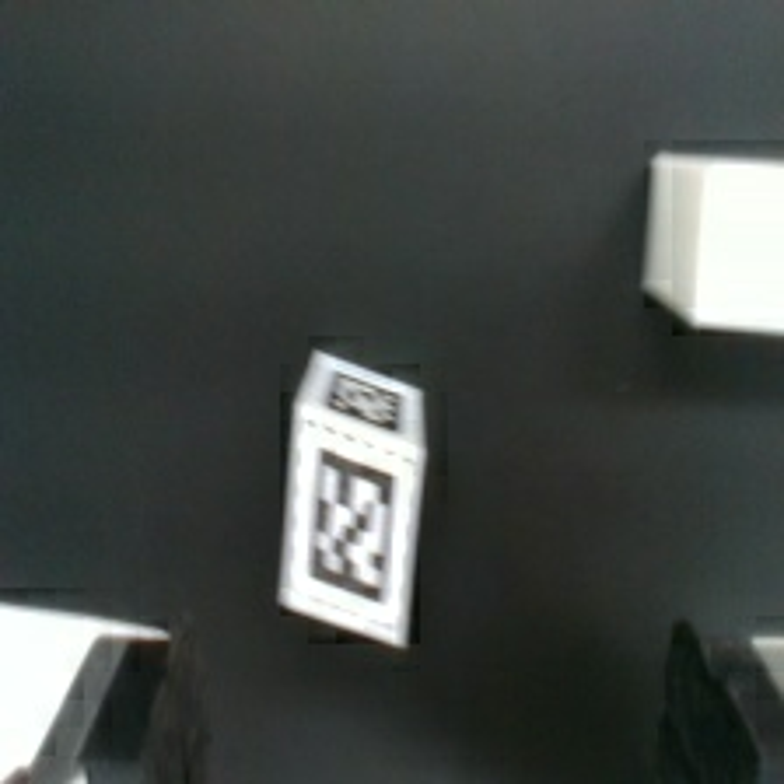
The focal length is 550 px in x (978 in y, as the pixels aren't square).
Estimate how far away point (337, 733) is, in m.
0.180
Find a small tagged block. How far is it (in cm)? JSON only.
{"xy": [358, 460], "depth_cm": 13.4}
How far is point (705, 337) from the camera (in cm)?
15.7
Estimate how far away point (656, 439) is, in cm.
16.2
